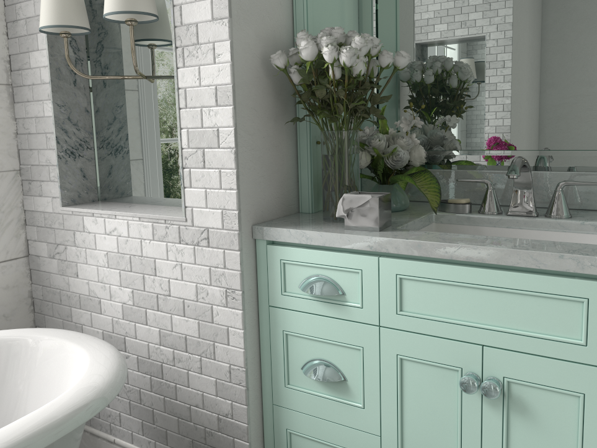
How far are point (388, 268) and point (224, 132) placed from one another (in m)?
0.67

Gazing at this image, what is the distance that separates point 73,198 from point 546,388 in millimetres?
1886

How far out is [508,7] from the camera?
6.43 feet

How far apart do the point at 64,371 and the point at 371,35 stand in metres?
1.72

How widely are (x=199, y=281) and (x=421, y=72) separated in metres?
1.19

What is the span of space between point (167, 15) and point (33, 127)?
774 millimetres

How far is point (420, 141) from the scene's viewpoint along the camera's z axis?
201 cm

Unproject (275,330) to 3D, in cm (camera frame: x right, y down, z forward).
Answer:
(-8, 36, 186)

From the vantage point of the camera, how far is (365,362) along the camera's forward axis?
5.56 feet

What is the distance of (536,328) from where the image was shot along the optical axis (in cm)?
141

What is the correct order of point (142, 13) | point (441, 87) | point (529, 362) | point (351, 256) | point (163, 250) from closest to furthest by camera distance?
point (529, 362), point (351, 256), point (142, 13), point (163, 250), point (441, 87)

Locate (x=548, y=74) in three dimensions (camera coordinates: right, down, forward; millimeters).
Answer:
(886, -532, 1930)

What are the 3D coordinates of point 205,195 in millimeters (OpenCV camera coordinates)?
(-311, -96, 1833)

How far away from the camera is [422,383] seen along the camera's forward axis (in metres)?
1.61

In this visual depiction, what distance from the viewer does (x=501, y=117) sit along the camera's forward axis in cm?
204

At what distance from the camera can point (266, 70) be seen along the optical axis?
6.05ft

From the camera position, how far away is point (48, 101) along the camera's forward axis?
86.9 inches

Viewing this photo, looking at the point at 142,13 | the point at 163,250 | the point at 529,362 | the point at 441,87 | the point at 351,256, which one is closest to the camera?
the point at 529,362

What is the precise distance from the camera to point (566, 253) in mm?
1339

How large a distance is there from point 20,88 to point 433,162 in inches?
69.0

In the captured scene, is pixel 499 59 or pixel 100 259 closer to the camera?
pixel 499 59

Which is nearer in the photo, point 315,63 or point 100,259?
point 315,63

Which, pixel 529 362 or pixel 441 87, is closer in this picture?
pixel 529 362
